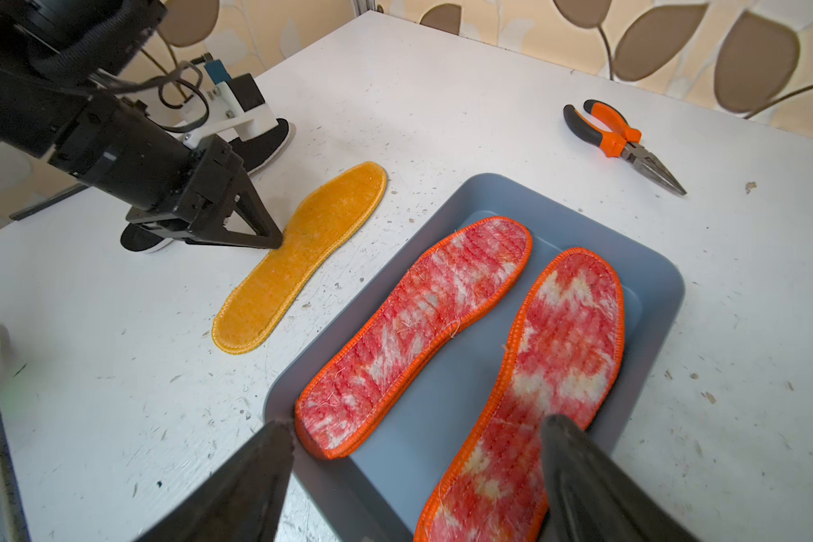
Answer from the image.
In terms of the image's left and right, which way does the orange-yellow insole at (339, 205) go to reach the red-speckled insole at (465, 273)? right
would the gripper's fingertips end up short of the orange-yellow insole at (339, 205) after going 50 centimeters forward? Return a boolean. False
